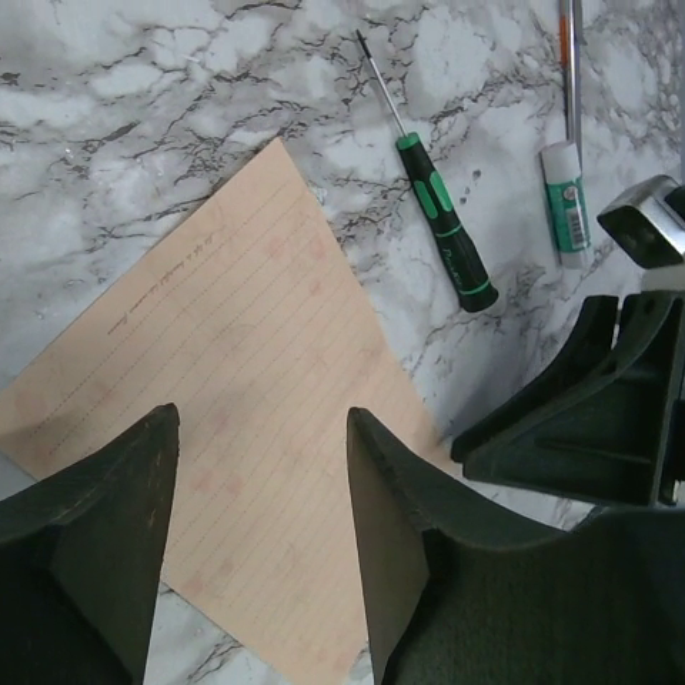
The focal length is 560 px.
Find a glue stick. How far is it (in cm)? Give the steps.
Position in the image: (560, 157)
Endpoints: (558, 142), (576, 266)
Apparent size = √((576 − 558)² + (266 − 142)²) = 125 px
Real size ≈ 8.1 cm
Depth = focal length × real size / apparent size = 560 × 8.1 / 125 = 36.3 cm
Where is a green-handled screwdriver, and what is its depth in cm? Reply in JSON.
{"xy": [477, 293], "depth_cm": 28.7}
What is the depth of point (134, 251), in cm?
17.9
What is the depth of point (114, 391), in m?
0.18
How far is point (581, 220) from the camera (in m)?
0.36
